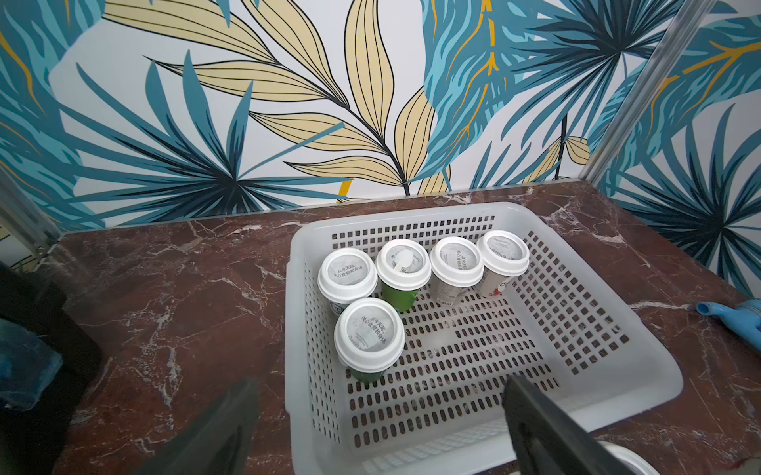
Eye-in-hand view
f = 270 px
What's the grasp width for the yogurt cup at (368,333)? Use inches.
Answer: 2.8in
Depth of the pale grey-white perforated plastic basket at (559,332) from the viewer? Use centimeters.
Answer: 34.6cm
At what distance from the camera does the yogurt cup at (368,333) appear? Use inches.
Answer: 10.8in
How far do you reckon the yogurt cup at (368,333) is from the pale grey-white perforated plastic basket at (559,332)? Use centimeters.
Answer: 25.5cm
